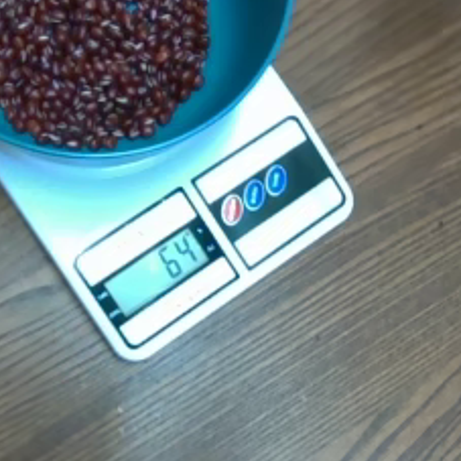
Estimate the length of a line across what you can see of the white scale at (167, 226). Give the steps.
Physical size ≈ 15.1 cm
Edges: (47, 248), (287, 88)
Apparent size = √((287 - 47)² + (248 - 88)²) = 288 px
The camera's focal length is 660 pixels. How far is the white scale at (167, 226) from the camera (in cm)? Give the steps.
Distance from the camera = focal length · physical size / apparent size = 660 · 15.1 / 288 = 34.6 cm
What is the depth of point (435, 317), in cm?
37.0
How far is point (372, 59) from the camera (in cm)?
38.2
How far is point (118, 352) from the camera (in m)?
0.329
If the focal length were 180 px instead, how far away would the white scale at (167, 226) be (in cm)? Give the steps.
Distance from the camera = focal length · physical size / apparent size = 180 · 15.1 / 288 = 9.4 cm
